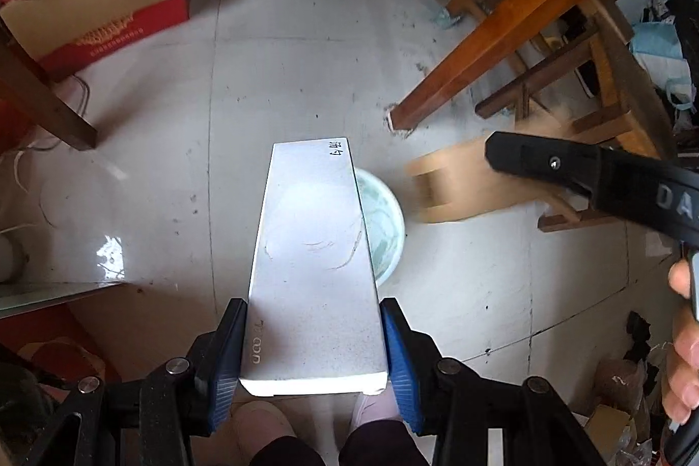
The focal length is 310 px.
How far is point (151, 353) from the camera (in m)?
0.50
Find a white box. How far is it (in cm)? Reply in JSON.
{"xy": [314, 337], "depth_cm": 9.9}
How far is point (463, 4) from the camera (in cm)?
59.3
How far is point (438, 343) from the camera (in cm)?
60.5
